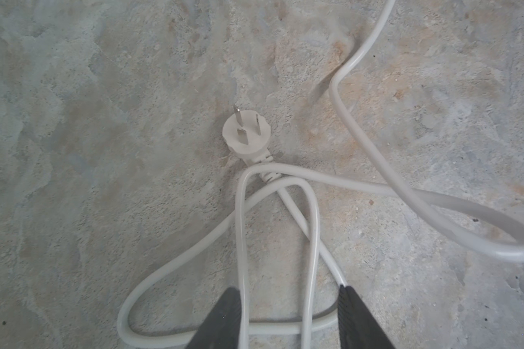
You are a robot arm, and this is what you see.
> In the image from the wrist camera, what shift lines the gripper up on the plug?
left 0.036 m, up 0.008 m
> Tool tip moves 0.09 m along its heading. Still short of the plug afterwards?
yep
